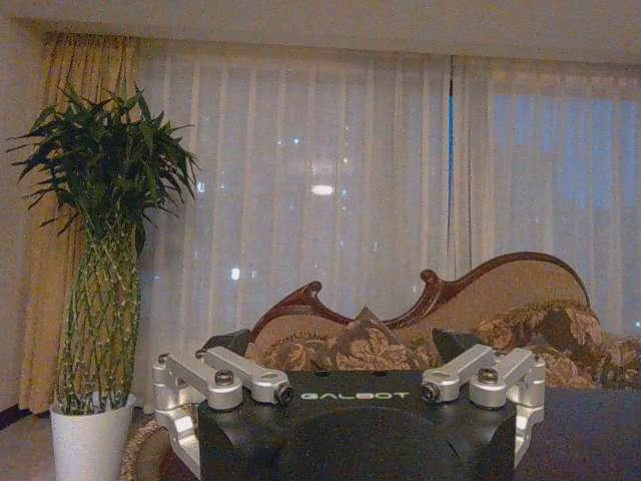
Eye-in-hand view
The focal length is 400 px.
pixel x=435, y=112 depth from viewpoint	102.9 inches
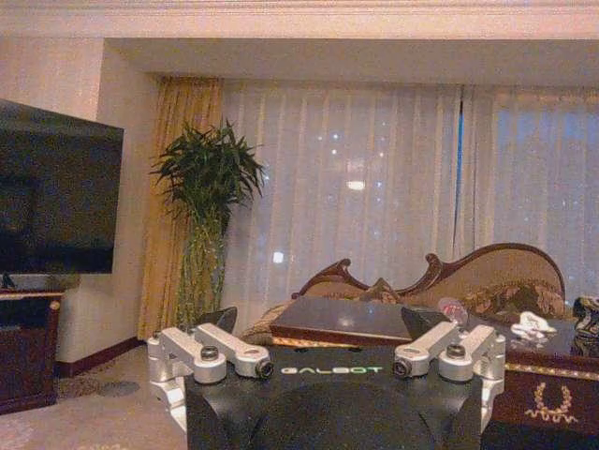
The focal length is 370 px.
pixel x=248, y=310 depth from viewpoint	124.8 inches
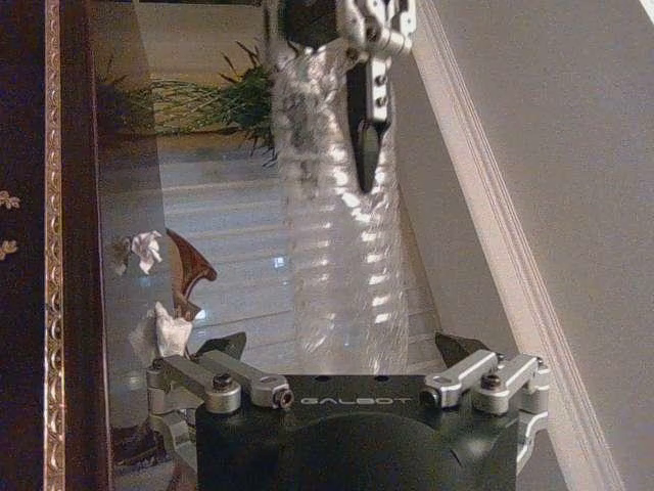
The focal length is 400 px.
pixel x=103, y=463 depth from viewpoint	10.5 inches
